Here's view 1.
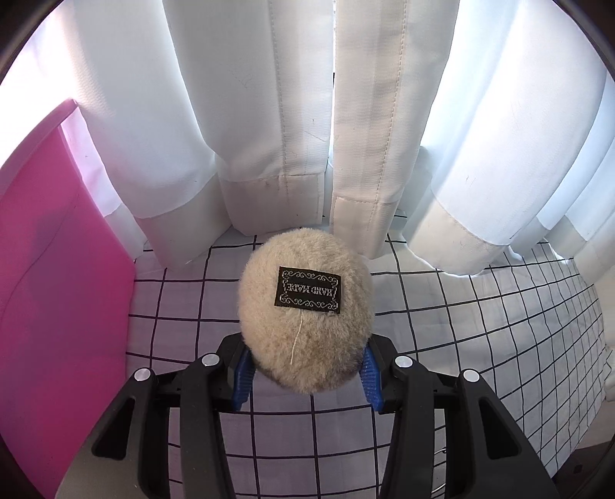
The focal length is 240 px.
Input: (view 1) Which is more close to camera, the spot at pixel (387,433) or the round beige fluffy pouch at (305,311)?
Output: Comparing how far the spot at pixel (387,433) and the round beige fluffy pouch at (305,311) are from the camera, the nearer is the round beige fluffy pouch at (305,311).
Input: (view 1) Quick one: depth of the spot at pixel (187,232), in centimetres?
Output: The spot at pixel (187,232) sits 19.9 cm from the camera.
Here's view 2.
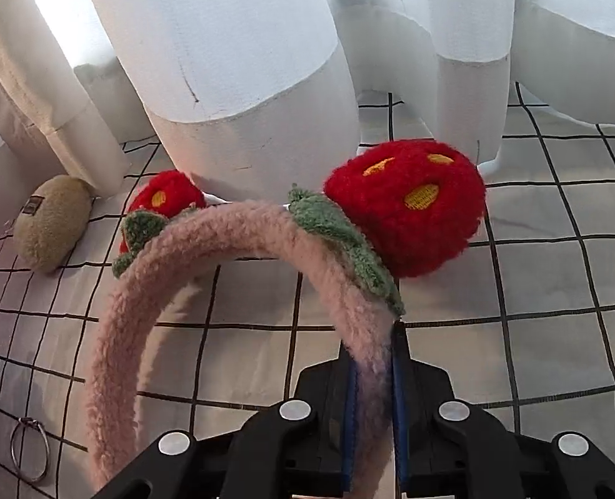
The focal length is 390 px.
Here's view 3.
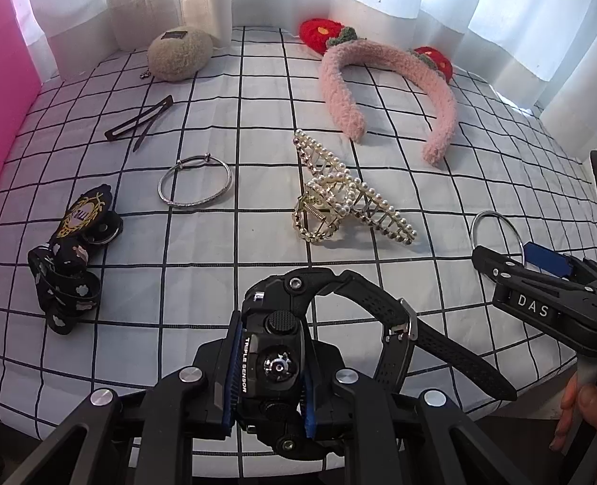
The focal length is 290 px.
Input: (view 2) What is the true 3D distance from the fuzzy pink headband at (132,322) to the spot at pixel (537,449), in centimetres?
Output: A string stretched from the fuzzy pink headband at (132,322) to the spot at pixel (537,449) would measure 15.1 cm.
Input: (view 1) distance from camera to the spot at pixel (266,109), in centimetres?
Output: The spot at pixel (266,109) is at a depth of 14.0 cm.
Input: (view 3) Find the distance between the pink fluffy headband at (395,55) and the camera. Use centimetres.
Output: The camera sees the pink fluffy headband at (395,55) at a depth of 26.8 cm.
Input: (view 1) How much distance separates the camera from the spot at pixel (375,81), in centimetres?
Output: The spot at pixel (375,81) has a depth from the camera of 10.4 cm.
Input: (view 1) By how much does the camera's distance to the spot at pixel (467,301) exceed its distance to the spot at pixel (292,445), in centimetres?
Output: Behind the spot at pixel (292,445), at a greater camera distance, sits the spot at pixel (467,301), by 7.3 cm.
